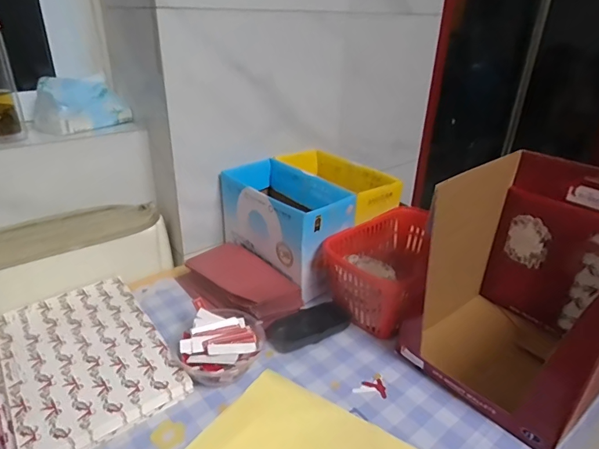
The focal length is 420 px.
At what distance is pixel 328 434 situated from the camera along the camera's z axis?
453 mm

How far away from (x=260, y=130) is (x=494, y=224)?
430 mm

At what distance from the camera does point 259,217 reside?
0.676m

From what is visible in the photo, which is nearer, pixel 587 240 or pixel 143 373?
pixel 143 373

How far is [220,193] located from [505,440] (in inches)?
21.76

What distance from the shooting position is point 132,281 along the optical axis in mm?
706

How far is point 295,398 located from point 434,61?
0.959m

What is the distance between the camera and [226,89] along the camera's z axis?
27.61 inches

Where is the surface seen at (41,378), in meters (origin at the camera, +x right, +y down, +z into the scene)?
(-0.298, 0.178, 0.481)

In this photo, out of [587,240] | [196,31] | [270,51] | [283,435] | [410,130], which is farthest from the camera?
[410,130]

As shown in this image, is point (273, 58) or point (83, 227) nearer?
point (83, 227)

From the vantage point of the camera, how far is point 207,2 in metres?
0.612

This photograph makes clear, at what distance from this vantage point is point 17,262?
0.574 meters

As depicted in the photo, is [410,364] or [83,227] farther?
[83,227]

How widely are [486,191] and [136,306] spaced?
542 mm

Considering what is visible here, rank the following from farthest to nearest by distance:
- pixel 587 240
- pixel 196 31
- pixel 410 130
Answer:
pixel 410 130 → pixel 196 31 → pixel 587 240

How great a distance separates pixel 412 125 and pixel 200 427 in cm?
98.0

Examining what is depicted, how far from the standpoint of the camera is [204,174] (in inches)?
28.73

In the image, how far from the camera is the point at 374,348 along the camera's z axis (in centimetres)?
58.0

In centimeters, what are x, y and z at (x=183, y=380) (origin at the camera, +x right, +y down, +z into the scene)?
(-13.7, 18.3, 49.3)

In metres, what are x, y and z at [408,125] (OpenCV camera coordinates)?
(0.303, -0.276, 1.186)

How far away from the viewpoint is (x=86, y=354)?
0.517m

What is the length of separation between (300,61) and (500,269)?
0.490m
